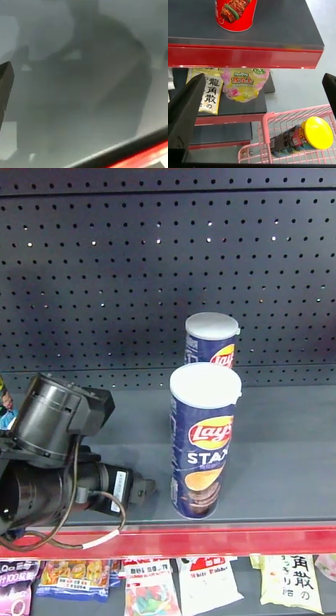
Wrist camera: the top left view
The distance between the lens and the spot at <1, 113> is 11.4 centimeters.
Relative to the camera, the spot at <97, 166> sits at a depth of 14.6 centimeters.
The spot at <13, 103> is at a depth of 14.7 centimeters.
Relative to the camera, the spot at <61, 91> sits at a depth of 14.8 centimeters.
